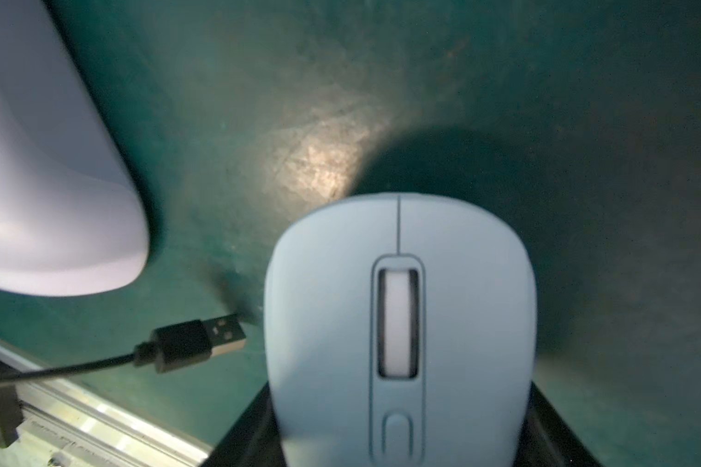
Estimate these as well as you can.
Q: My fingers vs the loose USB plug at (x=218, y=332): how far apart, left to right (inches)? Reply in plain English.
A: Maybe 2.4 inches to the left.
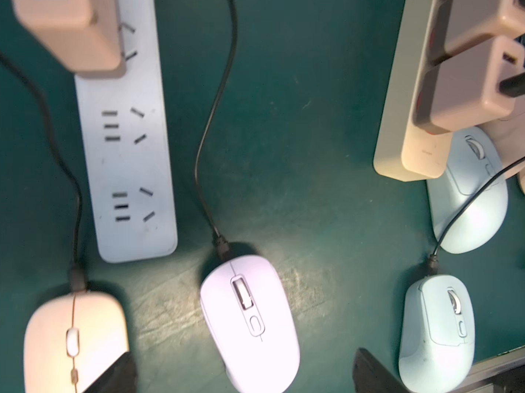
Q: My fingers vs the pink charger at (x=67, y=16): how far apart, left to right (inches)? Reply in plain English.
A: Maybe 2.5 inches to the left.
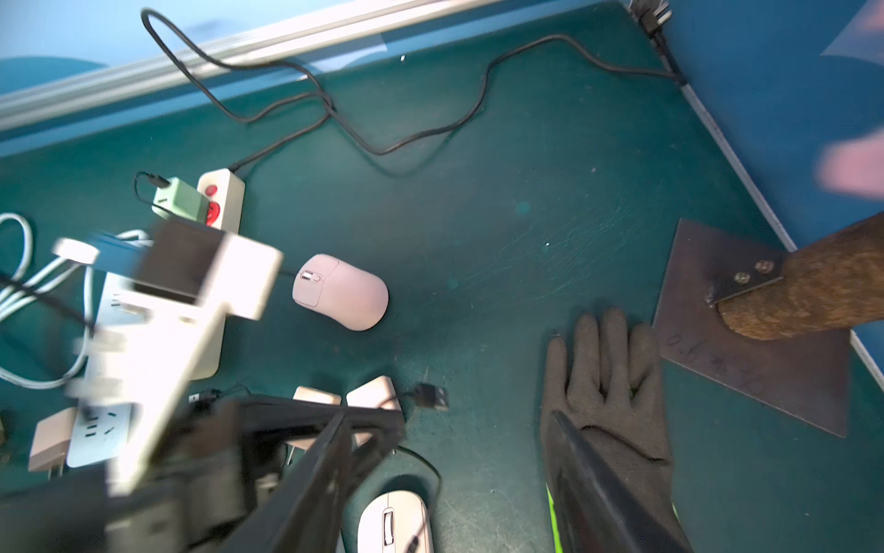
Q: My fingers vs the boxy green charger at (x=179, y=201): how far apart, left to right (inches)? Reply in plain English.
A: Maybe 12.4 inches to the left.
